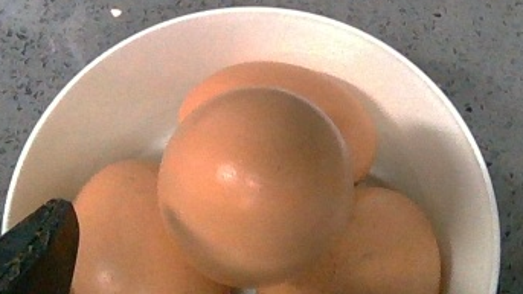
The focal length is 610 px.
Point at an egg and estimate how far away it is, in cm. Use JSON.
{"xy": [255, 174], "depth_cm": 11.2}
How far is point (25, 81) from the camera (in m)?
0.22
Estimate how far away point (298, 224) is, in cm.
11.3
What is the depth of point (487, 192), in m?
0.14
